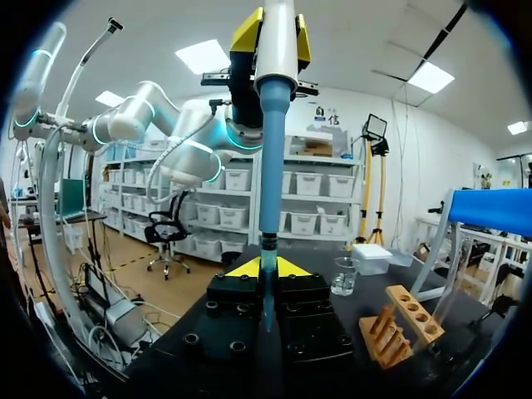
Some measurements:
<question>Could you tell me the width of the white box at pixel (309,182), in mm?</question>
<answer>248 mm</answer>
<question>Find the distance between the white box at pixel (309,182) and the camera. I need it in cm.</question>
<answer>180.5 cm</answer>
